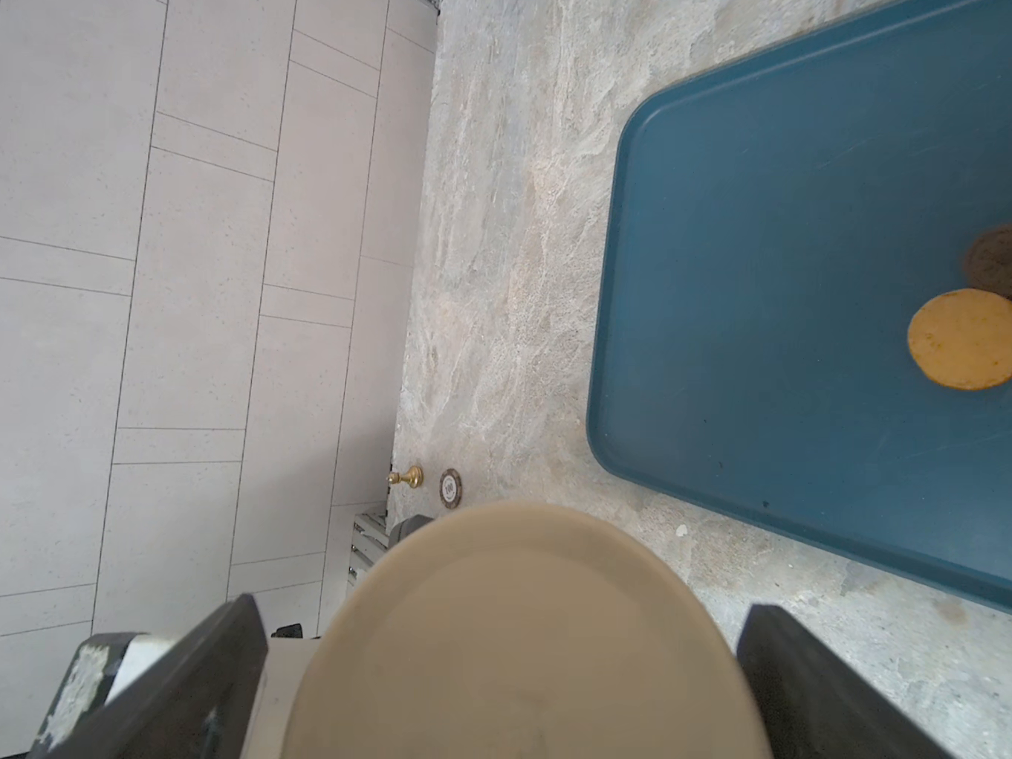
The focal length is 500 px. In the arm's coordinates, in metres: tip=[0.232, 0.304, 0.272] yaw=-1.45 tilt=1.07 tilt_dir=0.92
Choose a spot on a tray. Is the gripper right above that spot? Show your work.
Tray: pixel (772, 254)
Going straight down, the gripper lands at: (910, 518)
Offset right in the picture ~ -0.049 m
Offset up in the picture ~ 0.140 m
Picture right, in the arm's axes = (cos(yaw), sin(yaw)) = (cos(-1.45), sin(-1.45)) = (0.121, -0.993)
Picture up, in the arm's axes = (-sin(yaw), cos(yaw)) = (0.993, 0.121)
Move = offset right * picture right + offset up * picture up = -0.049 * (0.121, -0.993) + 0.140 * (0.993, 0.121) = (0.133, 0.066) m
Target = tip + move = (0.232, 0.304) + (0.133, 0.066) = (0.365, 0.370) m
Length of the move = sqrt(0.133**2 + 0.066**2) = 0.148 m
Lined up (within 0.02 m)? 0.148 >= 0.02, so no
